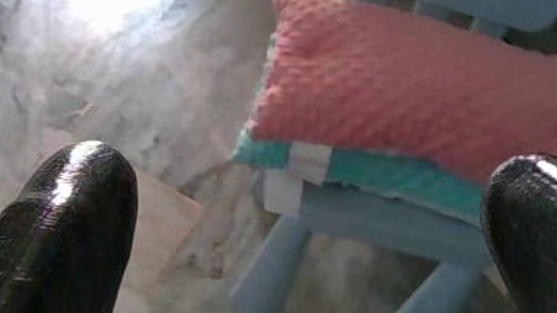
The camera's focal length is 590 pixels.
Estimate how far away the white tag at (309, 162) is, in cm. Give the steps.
Real size ~ 4.6 cm
Edge pixels: (289, 158), (327, 166)
Size in the image = sqrt((327 - 289)**2 + (166 - 158)**2) = 39 px
Depth = focal length * real size / size in the image = 590 * 4.6 / 39 = 69.6 cm
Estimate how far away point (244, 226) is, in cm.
108.2
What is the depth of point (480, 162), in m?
0.70
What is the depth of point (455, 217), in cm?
78.5
